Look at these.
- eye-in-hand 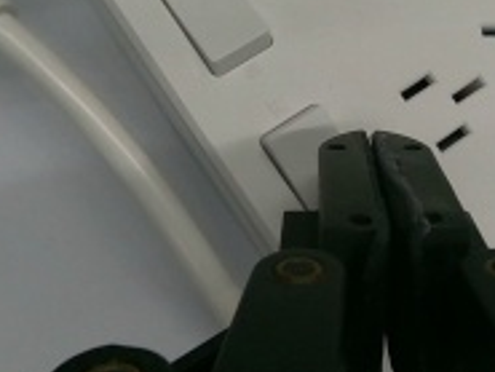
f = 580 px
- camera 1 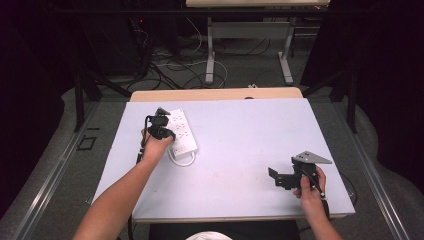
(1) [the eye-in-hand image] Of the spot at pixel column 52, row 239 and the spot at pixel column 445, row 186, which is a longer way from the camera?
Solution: The spot at pixel column 52, row 239.
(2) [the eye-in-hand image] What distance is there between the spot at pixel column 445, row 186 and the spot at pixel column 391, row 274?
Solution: ~1.5 centimeters.
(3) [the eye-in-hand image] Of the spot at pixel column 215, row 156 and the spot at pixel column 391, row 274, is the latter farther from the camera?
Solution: No.
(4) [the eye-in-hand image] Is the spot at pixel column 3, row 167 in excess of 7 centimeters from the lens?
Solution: Yes.
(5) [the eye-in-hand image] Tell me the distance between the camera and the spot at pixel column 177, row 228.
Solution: ~11.4 centimeters.
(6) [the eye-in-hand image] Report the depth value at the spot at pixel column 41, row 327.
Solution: ~12.9 centimeters.
